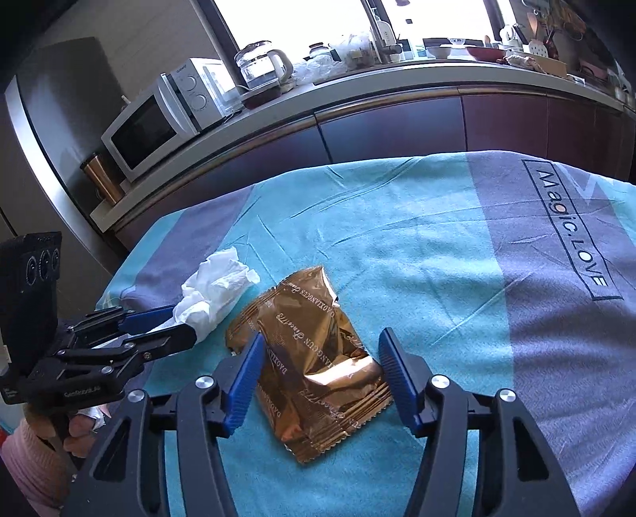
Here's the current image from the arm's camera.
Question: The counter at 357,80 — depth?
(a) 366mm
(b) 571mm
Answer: (a) 366mm

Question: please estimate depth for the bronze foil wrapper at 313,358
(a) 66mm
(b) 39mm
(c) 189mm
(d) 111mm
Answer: (d) 111mm

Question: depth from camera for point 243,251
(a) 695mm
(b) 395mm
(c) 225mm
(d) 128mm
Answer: (c) 225mm

